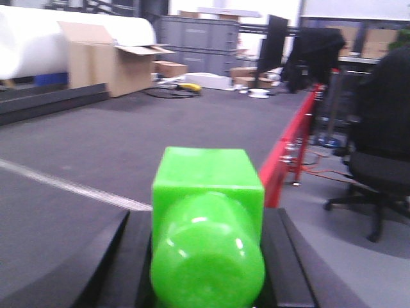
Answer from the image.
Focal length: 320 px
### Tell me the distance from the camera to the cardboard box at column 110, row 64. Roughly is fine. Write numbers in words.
one hundred fifty-nine centimetres

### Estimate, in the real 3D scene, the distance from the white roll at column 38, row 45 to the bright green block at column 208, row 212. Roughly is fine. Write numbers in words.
one hundred eighty-seven centimetres

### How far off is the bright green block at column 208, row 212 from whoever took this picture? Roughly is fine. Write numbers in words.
nine centimetres

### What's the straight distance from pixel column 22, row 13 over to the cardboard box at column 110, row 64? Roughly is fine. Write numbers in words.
fifty-one centimetres

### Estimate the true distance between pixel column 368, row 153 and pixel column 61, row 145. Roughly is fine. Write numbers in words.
two hundred nineteen centimetres

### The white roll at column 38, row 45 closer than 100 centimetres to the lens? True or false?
false

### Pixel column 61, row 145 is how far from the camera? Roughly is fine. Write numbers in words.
ninety-seven centimetres

